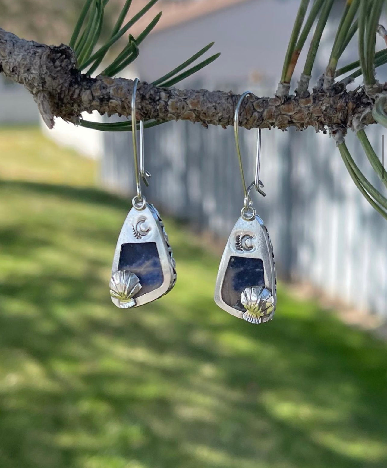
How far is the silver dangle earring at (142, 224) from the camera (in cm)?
24.1
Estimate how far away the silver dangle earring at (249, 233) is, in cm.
24.1
